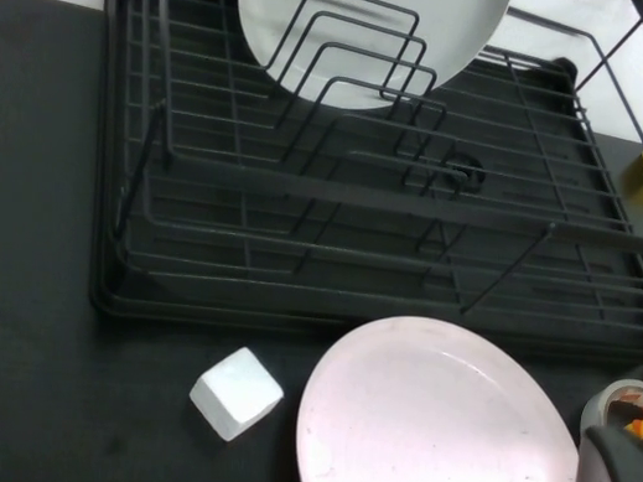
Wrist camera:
### Does the rack @ <257, 206> appear to the left or to the right of the plate @ <457, 15> in the frame?
Left.

### The white cube @ <234, 393> stays put; if you carried the plate @ <457, 15> there, would you move it right or left across the image?
Left.

### In the wrist camera image, which vertical direction is the plate @ <457, 15> from the white cube @ <234, 393>? Reply with down or up.
Up.

### Is the width of the white cube @ <234, 393> smaller than 60 millimetres? Yes or no?
Yes.

### Measured from the rack @ <257, 206>, is the plate @ <457, 15> up or down in the camera frame?
Up.

